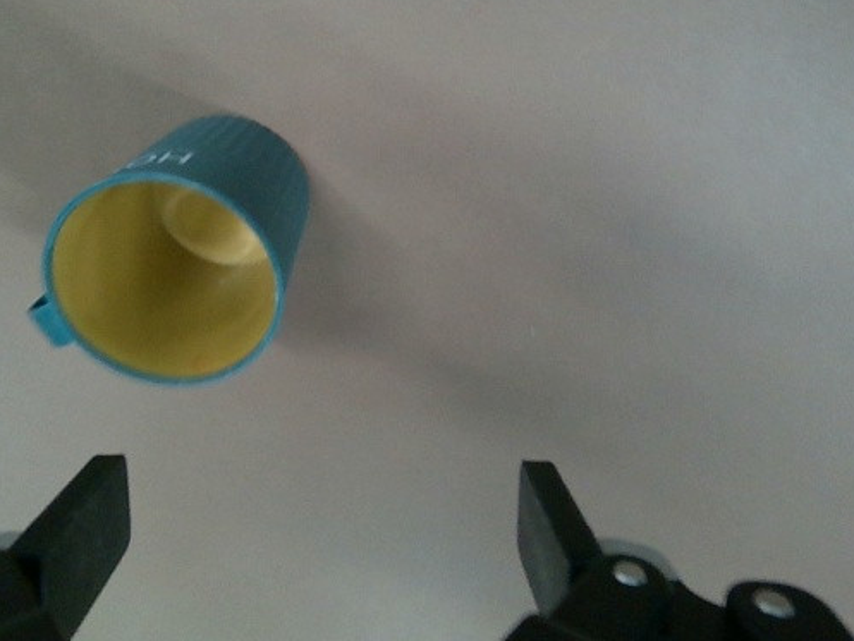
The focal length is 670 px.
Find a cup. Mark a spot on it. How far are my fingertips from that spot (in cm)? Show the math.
Where the fingertips would meet: pixel (330, 473), depth ~ 16.4 cm
Cup: pixel (169, 262), depth ~ 29.8 cm
Forward = object depth - fingertip depth = 29.8 - 16.4 = 13.4 cm
Right of the fingertips ~ -8.1 cm
Down from the fingertips ~ -4.6 cm
Straight-line distance = sqrt(forward**2 + right**2 + down**2) = sqrt(13.4**2 + (-8.1)**2 + (-4.6)**2) = 16.3 cm
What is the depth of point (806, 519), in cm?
37.9
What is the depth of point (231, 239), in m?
0.31
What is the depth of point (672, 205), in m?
0.30
